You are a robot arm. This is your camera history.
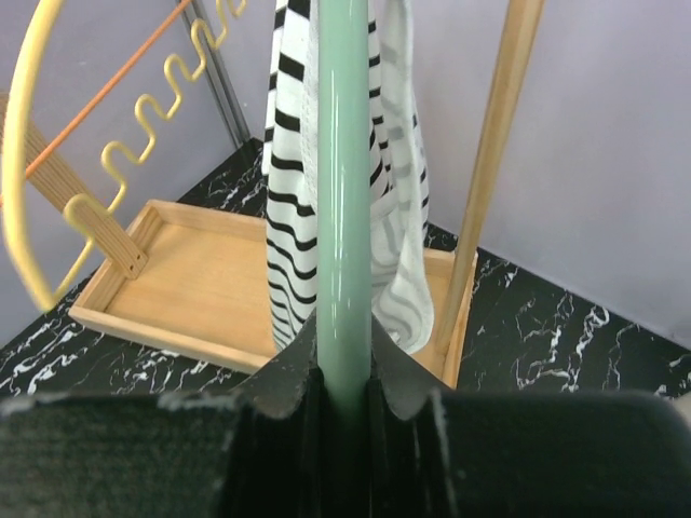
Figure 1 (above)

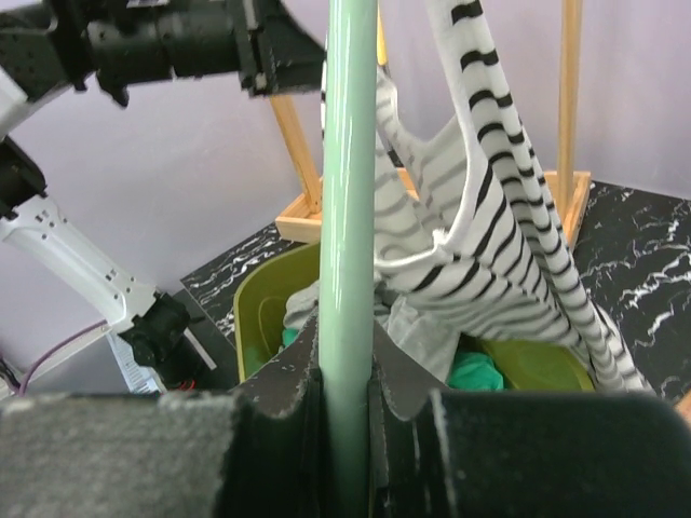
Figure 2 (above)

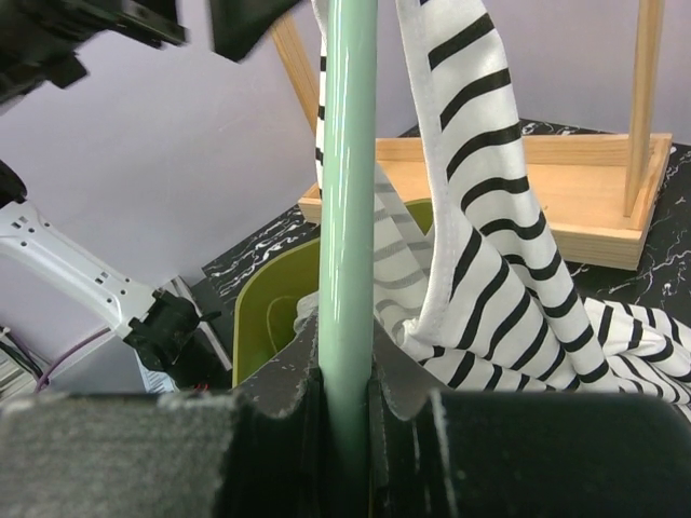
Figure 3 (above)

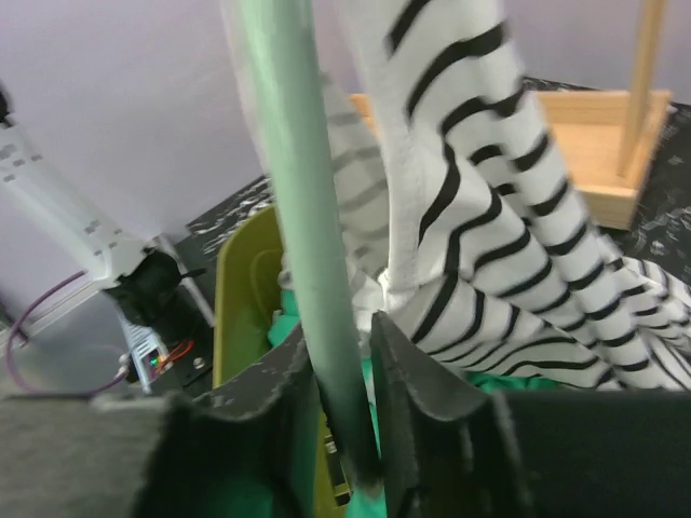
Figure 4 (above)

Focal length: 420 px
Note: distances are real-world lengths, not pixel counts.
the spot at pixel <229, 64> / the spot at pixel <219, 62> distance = 1.8 centimetres
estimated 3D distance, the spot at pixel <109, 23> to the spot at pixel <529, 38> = 72.5 centimetres
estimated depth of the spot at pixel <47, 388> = 64.4 centimetres
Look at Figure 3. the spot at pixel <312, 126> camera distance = 79.3 centimetres
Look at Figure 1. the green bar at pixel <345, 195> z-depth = 8.9 centimetres
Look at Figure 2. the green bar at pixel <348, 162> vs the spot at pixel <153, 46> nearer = The green bar at pixel <348, 162>
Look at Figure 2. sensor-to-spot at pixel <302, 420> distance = 6.4 centimetres
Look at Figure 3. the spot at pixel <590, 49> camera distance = 68.4 centimetres
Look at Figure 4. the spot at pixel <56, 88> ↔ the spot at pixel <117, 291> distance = 38.5 centimetres
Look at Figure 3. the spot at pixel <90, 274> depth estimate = 50.6 centimetres
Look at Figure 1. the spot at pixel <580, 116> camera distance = 44.5 centimetres
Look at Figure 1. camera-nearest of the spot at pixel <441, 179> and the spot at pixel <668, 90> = The spot at pixel <668, 90>
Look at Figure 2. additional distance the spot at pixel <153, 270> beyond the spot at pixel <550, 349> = 54.1 centimetres
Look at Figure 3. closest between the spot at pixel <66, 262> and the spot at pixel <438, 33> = The spot at pixel <438, 33>
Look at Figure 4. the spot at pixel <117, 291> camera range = 51.0 centimetres
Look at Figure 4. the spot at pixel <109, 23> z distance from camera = 65.5 centimetres
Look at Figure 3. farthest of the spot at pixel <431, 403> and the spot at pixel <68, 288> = The spot at pixel <68, 288>
